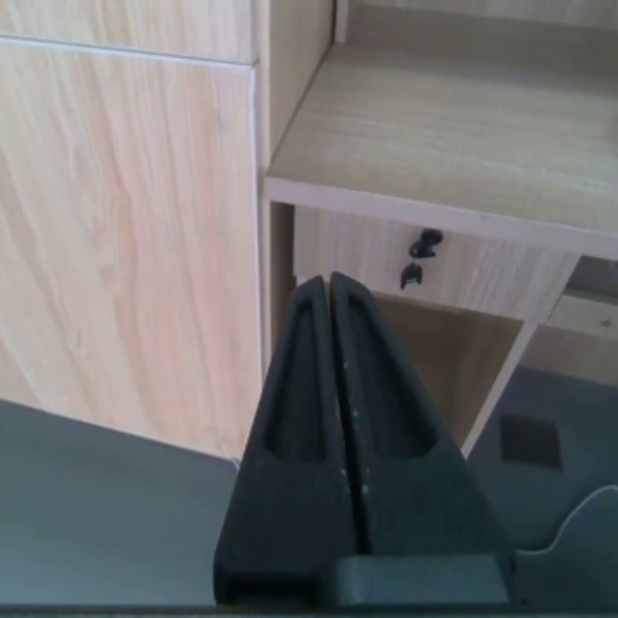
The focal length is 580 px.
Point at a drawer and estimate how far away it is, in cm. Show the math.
Pixel: (498, 277)
Opposite edges: (296, 242), (561, 289)
Apparent size = sqrt((561 - 296)**2 + (289 - 242)**2) = 269 px
True size ~ 26.4 cm
Distance = focal length * true size / apparent size = 580 * 26.4 / 269 = 56.9 cm
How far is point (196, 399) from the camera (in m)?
0.856
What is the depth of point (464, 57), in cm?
68.4
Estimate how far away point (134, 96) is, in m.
0.509
